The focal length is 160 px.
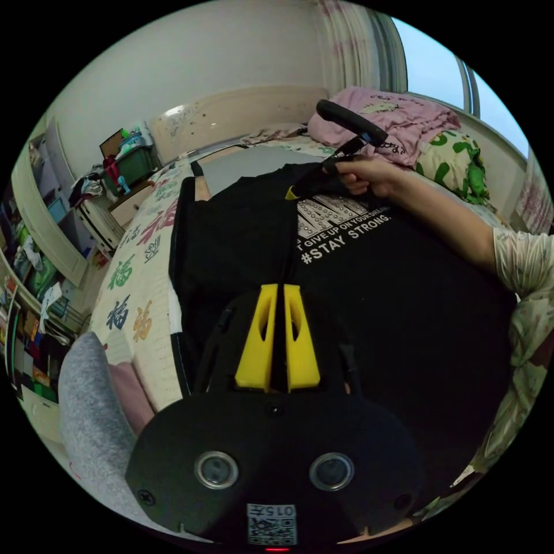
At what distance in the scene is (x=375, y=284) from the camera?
0.204 metres

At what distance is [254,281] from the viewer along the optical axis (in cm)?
22.2

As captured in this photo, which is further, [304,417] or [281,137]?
[281,137]

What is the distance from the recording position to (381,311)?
0.182 metres

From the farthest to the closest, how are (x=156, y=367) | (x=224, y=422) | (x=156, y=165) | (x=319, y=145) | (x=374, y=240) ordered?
(x=156, y=165) > (x=319, y=145) > (x=374, y=240) > (x=156, y=367) > (x=224, y=422)

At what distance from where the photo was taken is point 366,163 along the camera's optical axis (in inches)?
8.60

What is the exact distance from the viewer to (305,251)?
251 millimetres

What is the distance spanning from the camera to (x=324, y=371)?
0.063m

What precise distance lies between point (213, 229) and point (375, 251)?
307 mm

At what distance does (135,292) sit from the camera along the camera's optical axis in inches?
10.85

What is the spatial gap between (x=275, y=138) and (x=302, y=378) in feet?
5.386

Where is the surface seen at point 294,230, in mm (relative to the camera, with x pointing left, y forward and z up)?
(-29, 279, 93)

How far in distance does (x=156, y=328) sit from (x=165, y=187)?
101.3 cm

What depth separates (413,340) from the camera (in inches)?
6.02

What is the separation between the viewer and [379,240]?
9.78 inches

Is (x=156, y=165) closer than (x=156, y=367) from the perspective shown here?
No

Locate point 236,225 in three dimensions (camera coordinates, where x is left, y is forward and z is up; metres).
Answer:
(0.082, 0.304, 0.113)

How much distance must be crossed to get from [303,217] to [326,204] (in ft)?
0.253

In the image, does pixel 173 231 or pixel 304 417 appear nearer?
pixel 304 417

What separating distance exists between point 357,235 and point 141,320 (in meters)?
0.426

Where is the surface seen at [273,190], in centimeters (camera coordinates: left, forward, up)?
(1.3, 38.7, 24.3)

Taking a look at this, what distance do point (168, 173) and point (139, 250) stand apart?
1.221m

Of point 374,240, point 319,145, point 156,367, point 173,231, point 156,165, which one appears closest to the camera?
point 156,367
